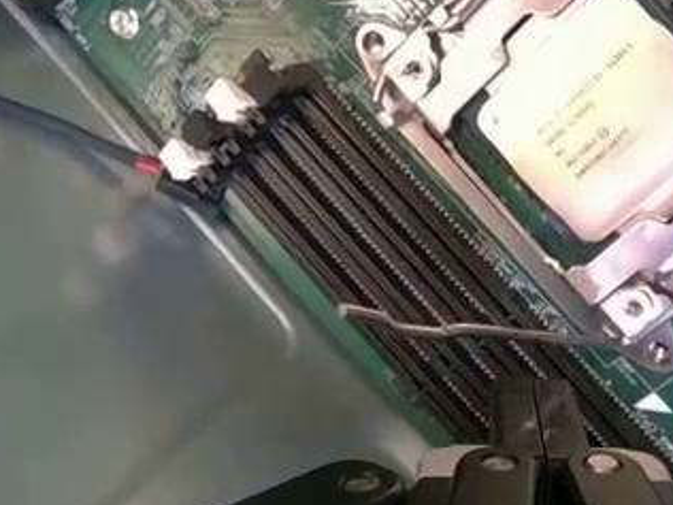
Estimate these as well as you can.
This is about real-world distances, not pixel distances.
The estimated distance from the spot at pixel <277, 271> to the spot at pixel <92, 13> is 83 millimeters.
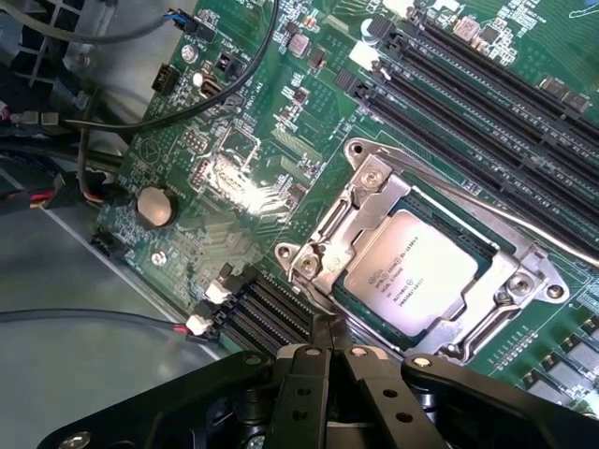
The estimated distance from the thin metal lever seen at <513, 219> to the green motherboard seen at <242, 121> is 118 millimeters.
